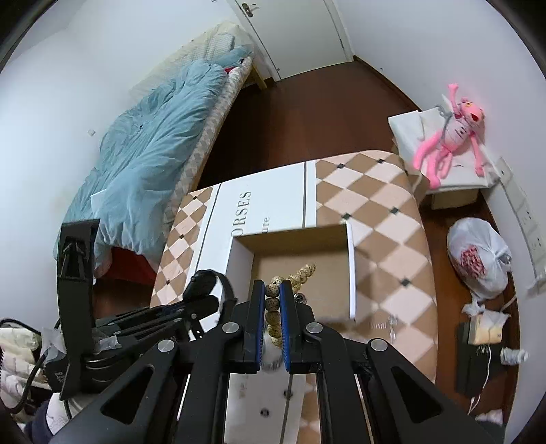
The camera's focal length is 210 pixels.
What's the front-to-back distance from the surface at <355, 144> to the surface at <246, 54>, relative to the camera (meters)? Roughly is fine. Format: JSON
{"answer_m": 0.37}
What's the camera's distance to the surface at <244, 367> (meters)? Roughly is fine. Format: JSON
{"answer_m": 0.06}
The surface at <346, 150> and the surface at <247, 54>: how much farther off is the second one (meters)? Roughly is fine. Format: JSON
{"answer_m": 0.37}
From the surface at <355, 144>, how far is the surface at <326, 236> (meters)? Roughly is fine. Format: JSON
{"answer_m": 0.95}
